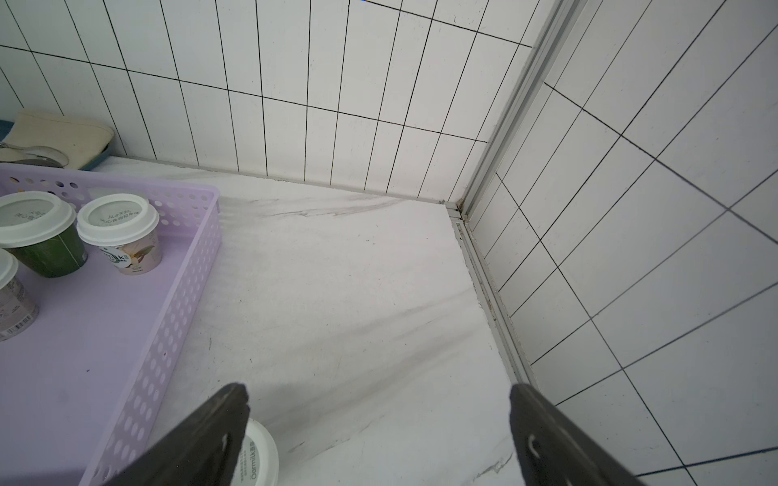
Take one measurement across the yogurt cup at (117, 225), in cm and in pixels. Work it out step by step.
Physical span ≈ 8.9 cm
Endpoints: (116, 194), (120, 271)
Apparent span = √((120 − 116)² + (271 − 194)²) = 77 px
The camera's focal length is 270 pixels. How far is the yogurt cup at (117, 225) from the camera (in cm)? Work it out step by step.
Distance = focal length × physical span ÷ apparent span = 270 × 8.9 ÷ 77 = 31.2 cm
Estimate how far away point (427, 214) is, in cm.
58.4
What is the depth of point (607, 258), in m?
0.337
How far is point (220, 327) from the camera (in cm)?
33.1
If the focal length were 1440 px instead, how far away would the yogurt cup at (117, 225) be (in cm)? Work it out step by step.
Distance = focal length × physical span ÷ apparent span = 1440 × 8.9 ÷ 77 = 166.4 cm
